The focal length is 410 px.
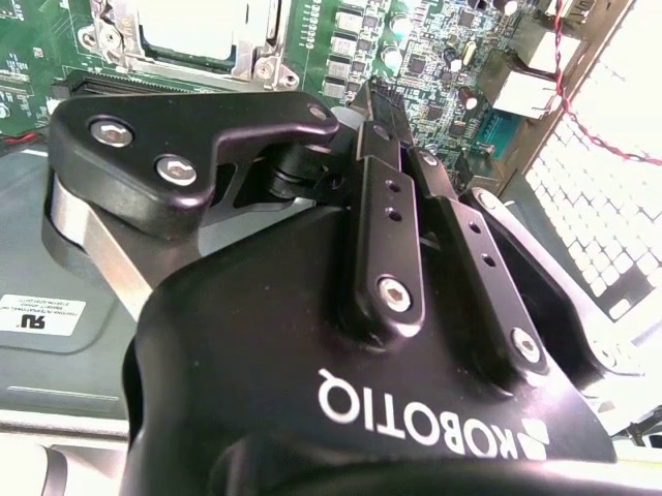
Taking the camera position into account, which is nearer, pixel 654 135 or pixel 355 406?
pixel 355 406

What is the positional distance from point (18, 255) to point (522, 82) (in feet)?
0.744

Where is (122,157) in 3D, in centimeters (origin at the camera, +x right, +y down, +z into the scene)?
(-3.5, -1.5, 6.9)

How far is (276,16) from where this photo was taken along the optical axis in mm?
177

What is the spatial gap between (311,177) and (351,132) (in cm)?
1.9

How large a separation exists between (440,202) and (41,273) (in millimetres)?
165

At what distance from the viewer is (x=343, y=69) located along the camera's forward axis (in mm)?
191

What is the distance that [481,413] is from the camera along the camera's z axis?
0.061 meters

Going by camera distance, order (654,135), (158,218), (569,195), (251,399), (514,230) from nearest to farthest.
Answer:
(251,399) < (158,218) < (514,230) < (654,135) < (569,195)

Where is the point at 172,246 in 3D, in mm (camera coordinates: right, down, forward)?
(-29, 0, 74)

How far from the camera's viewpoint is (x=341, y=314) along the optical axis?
0.212ft

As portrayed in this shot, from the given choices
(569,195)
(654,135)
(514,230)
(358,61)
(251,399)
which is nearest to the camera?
(251,399)

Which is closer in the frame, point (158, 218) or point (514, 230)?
point (158, 218)

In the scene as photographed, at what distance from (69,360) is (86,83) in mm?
133

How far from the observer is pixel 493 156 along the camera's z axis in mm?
221

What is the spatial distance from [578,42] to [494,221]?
0.358 feet

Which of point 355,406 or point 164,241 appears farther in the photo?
point 164,241

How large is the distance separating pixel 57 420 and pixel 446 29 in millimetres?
212

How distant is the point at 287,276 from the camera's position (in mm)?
68

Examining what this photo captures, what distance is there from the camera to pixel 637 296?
127 millimetres

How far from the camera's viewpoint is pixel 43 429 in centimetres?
12.6

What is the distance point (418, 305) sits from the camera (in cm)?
6.6

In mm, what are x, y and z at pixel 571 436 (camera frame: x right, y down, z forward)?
(38, 30, 65)
